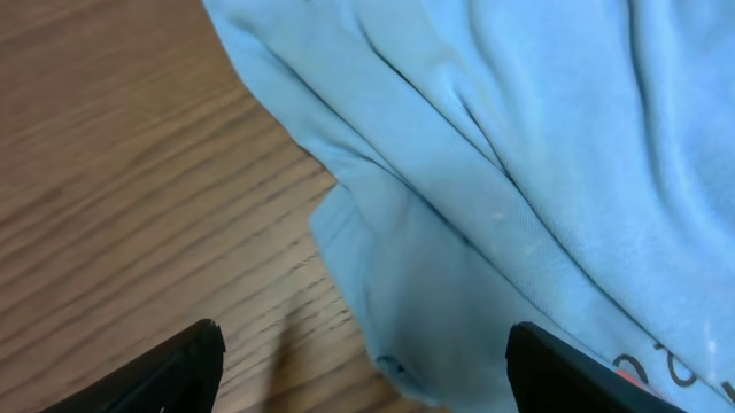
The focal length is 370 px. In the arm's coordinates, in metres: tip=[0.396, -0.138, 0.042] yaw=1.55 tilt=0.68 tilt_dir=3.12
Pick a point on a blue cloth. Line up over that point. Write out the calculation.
Blue cloth: pixel (517, 124)
Spot straight below the gripper: (364, 326)
Gap right in the picture ≈ 0.062 m
Gap up in the picture ≈ 0.081 m
Picture right, in the arm's axes = (cos(yaw), sin(yaw)) = (cos(1.55), sin(1.55)) = (0.021, 1.000)
Picture up, in the arm's axes = (-sin(yaw), cos(yaw)) = (-1.000, 0.021)
Move = gap right × picture right + gap up × picture up = 0.062 × (0.021, 1.000) + 0.081 × (-1.000, 0.021) = (-0.080, 0.064) m
New position = tip + move = (0.396, -0.138) + (-0.080, 0.064) = (0.316, -0.074) m
Length of the move = √((-0.080)² + 0.064²) = 0.102 m
Lined up before moving (within 0.02 m)? 0.102 ≥ 0.02, so no
